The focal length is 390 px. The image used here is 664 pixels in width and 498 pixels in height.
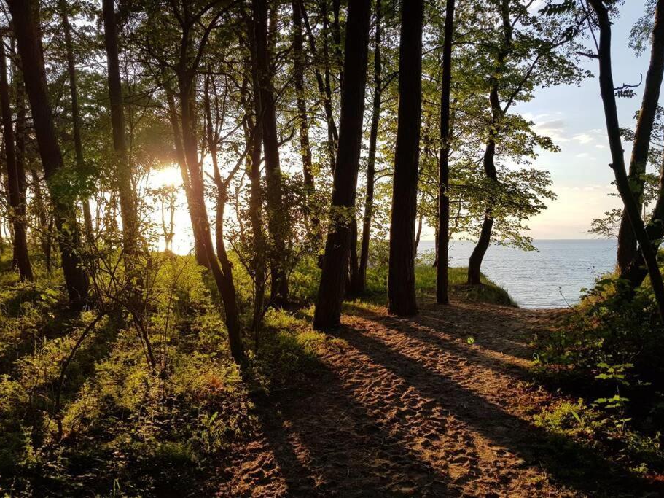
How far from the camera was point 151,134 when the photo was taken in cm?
1765

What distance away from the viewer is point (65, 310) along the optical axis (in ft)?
30.3

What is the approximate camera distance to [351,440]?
14.6ft

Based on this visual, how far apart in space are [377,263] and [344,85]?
374 inches

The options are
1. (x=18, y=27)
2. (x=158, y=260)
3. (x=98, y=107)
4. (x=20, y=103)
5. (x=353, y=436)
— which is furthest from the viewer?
(x=98, y=107)

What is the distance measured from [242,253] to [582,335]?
16.9 feet

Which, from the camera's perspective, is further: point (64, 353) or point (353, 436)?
point (64, 353)

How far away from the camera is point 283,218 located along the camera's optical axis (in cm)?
623

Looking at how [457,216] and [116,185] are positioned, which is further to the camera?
[457,216]

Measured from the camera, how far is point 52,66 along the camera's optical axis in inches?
571

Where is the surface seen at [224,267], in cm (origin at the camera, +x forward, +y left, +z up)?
(638, 175, -31)

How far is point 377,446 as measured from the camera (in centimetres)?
427

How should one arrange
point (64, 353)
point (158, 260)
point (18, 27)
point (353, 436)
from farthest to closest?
point (18, 27) → point (64, 353) → point (158, 260) → point (353, 436)

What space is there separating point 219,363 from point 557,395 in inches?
193

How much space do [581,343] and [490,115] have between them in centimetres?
862

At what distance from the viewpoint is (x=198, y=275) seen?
12.2 meters

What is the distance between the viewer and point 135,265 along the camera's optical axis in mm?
5293

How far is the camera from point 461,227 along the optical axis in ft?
46.9

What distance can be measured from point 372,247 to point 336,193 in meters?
6.73

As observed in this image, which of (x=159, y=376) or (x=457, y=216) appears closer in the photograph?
(x=159, y=376)

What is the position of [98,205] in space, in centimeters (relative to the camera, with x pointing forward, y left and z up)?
(493, 295, 54)

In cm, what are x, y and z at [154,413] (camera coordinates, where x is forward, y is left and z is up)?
(492, 223, -206)

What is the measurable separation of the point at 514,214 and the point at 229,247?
336 inches
